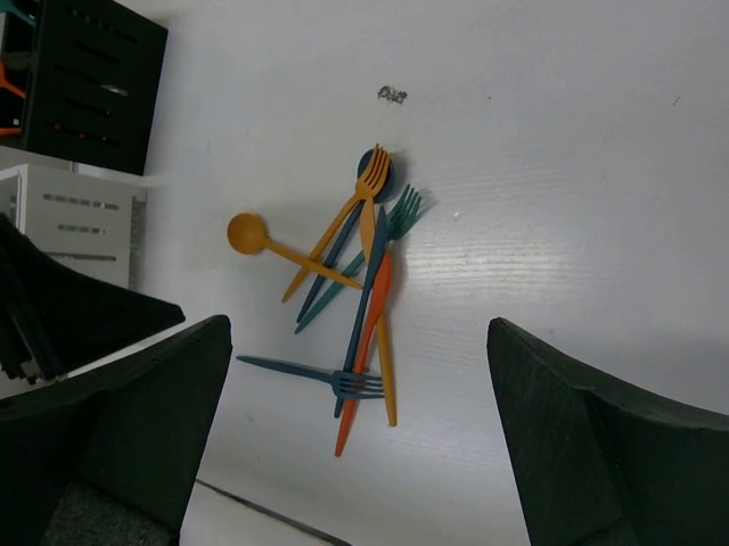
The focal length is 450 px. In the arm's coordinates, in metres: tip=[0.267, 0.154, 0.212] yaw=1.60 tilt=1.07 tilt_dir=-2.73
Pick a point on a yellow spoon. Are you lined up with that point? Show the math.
Yellow spoon: at (248, 238)
Spot straight below the gripper: (525, 316)
Error right in the picture ≈ -0.268 m
Error up in the picture ≈ 0.074 m
Picture right, in the arm's axes = (cos(yaw), sin(yaw)) = (cos(1.60), sin(1.60)) = (-0.029, 1.000)
Picture up, in the arm's axes = (-sin(yaw), cos(yaw)) = (-1.000, -0.029)
Move = error right * picture right + error up * picture up = -0.268 * (-0.029, 1.000) + 0.074 * (-1.000, -0.029) = (-0.066, -0.270) m
Target = tip + move = (0.267, 0.154) + (-0.066, -0.270) = (0.201, -0.116) m
Length of the move = sqrt((-0.066)^2 + (-0.270)^2) = 0.278 m
Lined up (within 0.02 m)? 0.278 >= 0.02, so no
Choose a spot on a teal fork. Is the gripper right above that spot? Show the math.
Teal fork: at (403, 216)
Spot straight below the gripper: (525, 316)
Error right in the picture ≈ -0.093 m
Error up in the picture ≈ 0.079 m
Picture right, in the arm's axes = (cos(yaw), sin(yaw)) = (cos(1.60), sin(1.60)) = (-0.029, 1.000)
Picture up, in the arm's axes = (-sin(yaw), cos(yaw)) = (-1.000, -0.029)
Move = error right * picture right + error up * picture up = -0.093 * (-0.029, 1.000) + 0.079 * (-1.000, -0.029) = (-0.076, -0.095) m
Target = tip + move = (0.267, 0.154) + (-0.076, -0.095) = (0.191, 0.059) m
Length of the move = sqrt((-0.076)^2 + (-0.095)^2) = 0.122 m
Lined up (within 0.02 m)? 0.122 >= 0.02, so no
